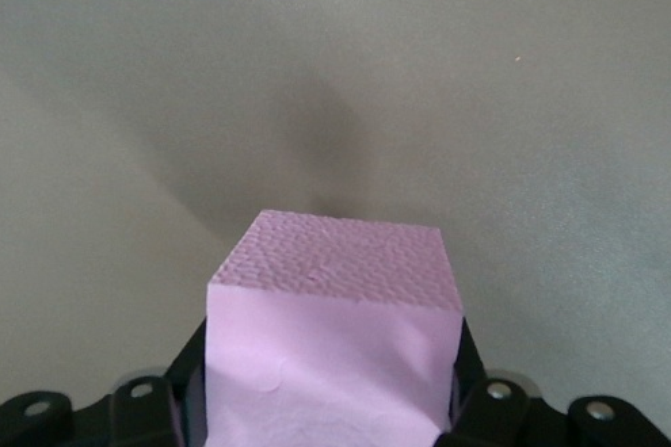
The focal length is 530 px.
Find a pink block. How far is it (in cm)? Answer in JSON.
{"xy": [334, 314], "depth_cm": 12.4}
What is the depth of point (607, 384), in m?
0.256
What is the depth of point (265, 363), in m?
0.125
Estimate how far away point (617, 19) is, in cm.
21.4
